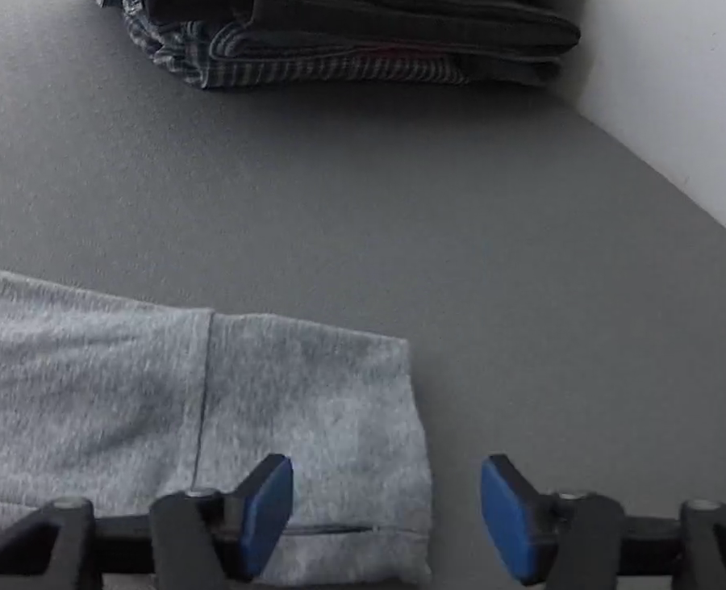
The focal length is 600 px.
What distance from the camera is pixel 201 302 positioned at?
9.14 inches

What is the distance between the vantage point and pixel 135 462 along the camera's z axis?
0.175 metres

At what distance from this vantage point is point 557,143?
42.8cm

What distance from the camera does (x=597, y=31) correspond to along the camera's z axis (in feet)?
1.455

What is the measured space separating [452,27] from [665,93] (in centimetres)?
18.5

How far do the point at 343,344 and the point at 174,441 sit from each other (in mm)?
73

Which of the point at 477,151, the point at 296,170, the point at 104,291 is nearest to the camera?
the point at 104,291

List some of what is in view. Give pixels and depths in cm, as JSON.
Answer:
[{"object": "sleeve cuff", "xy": [331, 445], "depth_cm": 19.6}]

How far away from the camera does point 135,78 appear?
345 millimetres

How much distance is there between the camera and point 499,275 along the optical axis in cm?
29.4

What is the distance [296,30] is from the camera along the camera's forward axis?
303 millimetres

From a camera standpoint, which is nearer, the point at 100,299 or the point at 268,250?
the point at 100,299

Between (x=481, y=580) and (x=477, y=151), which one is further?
(x=477, y=151)

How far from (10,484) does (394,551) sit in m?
0.121

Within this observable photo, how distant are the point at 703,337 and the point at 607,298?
6.8 cm

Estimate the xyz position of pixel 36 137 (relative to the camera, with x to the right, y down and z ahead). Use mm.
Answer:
(-175, -85, 282)

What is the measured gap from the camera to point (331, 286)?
0.258 meters

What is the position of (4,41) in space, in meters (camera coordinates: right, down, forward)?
(-0.257, -0.182, 0.348)
